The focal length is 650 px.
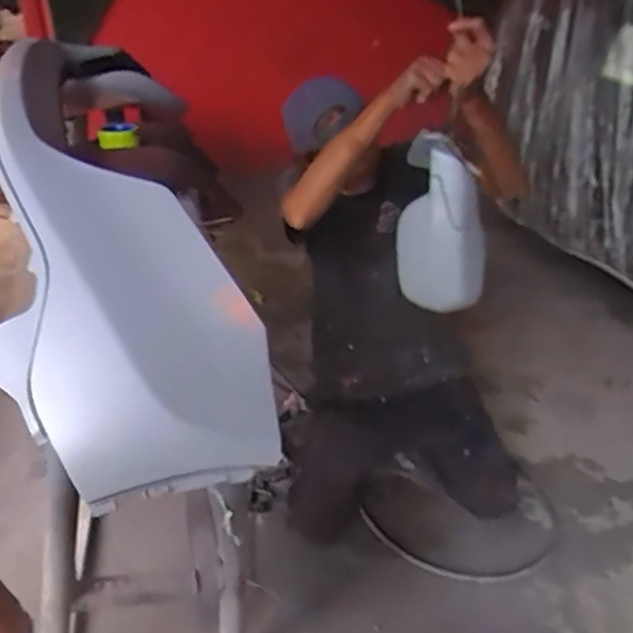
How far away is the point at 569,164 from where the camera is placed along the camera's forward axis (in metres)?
1.886

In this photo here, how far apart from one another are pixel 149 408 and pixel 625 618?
1.221m

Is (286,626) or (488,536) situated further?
(488,536)

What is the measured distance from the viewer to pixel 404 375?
1.496 metres

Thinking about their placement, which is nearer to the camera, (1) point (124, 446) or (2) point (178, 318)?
(1) point (124, 446)

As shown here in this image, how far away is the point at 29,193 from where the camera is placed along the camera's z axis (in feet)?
3.070

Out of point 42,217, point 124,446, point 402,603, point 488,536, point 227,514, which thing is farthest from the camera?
point 488,536

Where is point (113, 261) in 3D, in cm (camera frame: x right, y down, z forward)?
(-33.9, -9.2, 108.0)

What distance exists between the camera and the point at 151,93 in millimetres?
1746

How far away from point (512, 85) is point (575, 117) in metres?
0.400

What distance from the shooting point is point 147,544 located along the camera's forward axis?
1500mm

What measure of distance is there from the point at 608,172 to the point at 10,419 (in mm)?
1805

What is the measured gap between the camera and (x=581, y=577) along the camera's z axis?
1.528m

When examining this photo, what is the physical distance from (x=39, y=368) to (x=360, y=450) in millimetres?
1034

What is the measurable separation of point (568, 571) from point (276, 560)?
0.700 metres

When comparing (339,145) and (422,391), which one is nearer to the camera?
(339,145)

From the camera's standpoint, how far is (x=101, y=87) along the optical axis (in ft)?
5.831

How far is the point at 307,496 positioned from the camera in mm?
1711

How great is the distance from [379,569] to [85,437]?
37.33 inches

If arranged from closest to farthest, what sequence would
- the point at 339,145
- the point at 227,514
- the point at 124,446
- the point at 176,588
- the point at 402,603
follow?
the point at 124,446 < the point at 227,514 < the point at 176,588 < the point at 339,145 < the point at 402,603

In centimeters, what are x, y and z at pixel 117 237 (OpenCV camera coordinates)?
(-33.2, -13.2, 107.7)

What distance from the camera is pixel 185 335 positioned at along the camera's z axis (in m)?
1.019

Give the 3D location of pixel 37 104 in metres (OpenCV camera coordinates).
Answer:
(-0.565, -0.429, 1.312)
